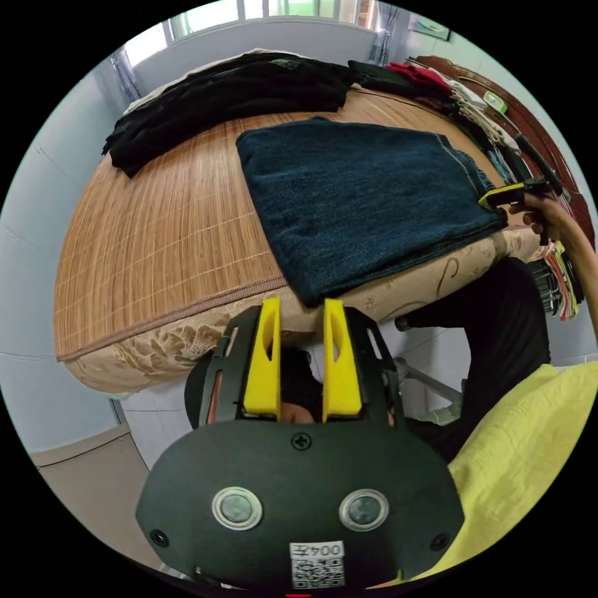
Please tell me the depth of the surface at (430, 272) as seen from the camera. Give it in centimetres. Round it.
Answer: It's 25 centimetres away.
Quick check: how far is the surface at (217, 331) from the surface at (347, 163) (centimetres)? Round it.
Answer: It comes to 36 centimetres.
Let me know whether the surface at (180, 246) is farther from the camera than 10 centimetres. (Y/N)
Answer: Y.
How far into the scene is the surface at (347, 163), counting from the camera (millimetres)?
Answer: Looks like 256 millimetres.
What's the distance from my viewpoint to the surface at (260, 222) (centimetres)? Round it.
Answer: Its depth is about 25 centimetres.
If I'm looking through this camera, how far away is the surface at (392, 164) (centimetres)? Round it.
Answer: About 25 centimetres.
